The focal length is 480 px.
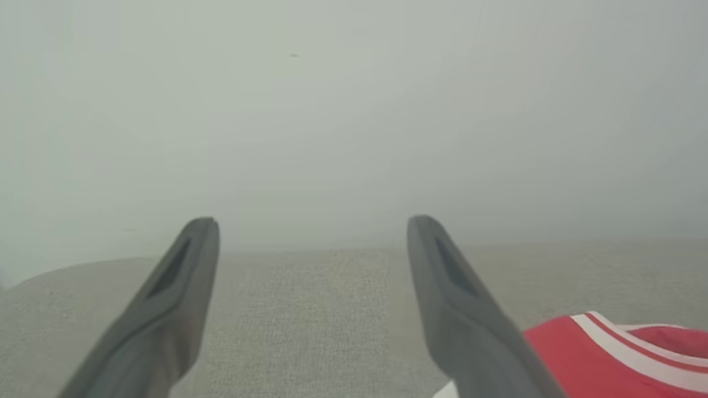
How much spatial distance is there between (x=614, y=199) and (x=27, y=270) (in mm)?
868

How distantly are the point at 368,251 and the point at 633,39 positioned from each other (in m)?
0.393

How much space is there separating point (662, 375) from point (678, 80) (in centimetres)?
43.1

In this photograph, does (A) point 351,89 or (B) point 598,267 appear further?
(A) point 351,89

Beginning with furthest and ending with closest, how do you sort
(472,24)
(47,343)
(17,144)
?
(17,144), (472,24), (47,343)

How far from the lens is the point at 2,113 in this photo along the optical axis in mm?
611

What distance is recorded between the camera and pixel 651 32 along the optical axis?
21.64 inches

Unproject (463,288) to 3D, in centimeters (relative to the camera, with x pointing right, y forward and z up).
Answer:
(1.9, 8.7, -1.6)

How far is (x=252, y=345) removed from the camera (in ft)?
1.123

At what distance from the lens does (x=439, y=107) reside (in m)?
0.590

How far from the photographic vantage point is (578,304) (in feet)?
1.197

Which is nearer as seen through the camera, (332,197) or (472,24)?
(472,24)

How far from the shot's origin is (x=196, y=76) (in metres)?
0.583

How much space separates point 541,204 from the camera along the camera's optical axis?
641 millimetres

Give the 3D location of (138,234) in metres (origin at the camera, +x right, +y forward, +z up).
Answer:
(-0.317, 0.684, -0.051)

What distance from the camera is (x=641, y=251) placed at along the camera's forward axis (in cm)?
43.6

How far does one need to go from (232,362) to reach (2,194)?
1.845 feet

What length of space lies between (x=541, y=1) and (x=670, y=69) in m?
0.177

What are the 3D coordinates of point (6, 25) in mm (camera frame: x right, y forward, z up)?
(-432, 560, 216)

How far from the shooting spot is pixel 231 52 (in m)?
0.570

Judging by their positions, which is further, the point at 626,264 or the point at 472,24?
the point at 472,24

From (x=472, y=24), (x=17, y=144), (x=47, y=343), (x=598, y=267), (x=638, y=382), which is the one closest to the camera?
(x=638, y=382)

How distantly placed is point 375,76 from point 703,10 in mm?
373
